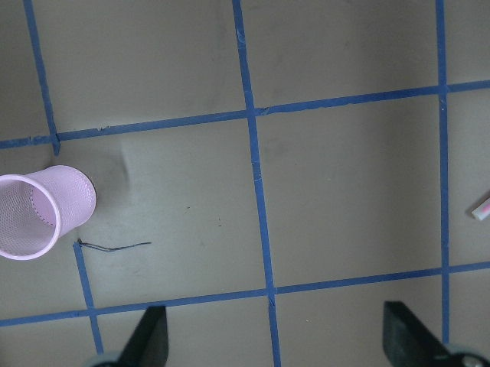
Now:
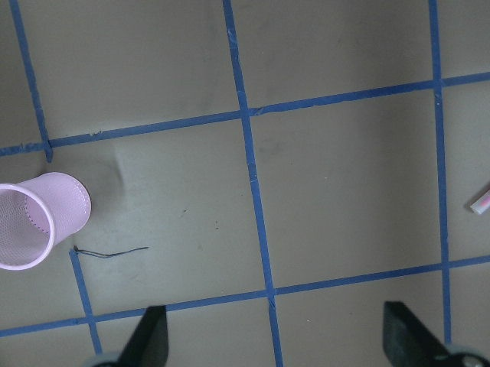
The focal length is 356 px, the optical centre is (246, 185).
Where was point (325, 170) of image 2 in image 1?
[329, 172]
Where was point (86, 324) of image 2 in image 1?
[87, 317]
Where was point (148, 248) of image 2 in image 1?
[151, 243]
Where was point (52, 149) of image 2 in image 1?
[59, 142]
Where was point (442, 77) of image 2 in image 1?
[448, 83]
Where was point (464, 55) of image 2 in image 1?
[470, 62]
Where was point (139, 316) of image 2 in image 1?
[140, 313]
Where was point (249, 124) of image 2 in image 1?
[254, 123]
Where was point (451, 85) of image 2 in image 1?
[456, 91]
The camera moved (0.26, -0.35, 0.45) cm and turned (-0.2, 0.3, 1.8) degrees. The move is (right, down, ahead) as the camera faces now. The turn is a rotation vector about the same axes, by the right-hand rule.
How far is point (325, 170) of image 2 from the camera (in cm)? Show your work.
Match in image 1: (329, 172)
Lens distortion: small
Corrected for the turn = (329, 172) rotated by (0.2, -0.3, -1.8) degrees = (327, 168)
Parallax in x = 327 - 325 = 2 px, too small to triangulate
Depth: about 44.8 cm
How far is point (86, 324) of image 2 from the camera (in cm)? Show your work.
Match in image 1: (87, 317)
Lens distortion: small
Corrected for the turn = (87, 317) rotated by (0.2, -0.3, -1.8) degrees = (89, 321)
Parallax in x = 89 - 86 = 3 px, too small to triangulate
Depth: about 47.9 cm
